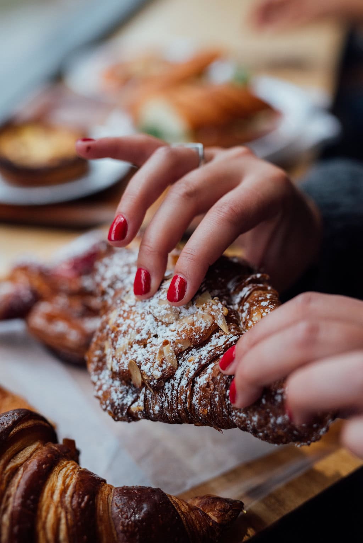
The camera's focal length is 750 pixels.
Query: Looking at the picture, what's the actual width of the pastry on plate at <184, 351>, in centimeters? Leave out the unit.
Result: 8.7
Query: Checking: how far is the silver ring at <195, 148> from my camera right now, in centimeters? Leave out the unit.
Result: 42.6
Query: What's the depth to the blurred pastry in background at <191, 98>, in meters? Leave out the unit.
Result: 0.810
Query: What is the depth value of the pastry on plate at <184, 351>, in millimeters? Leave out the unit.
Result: 351
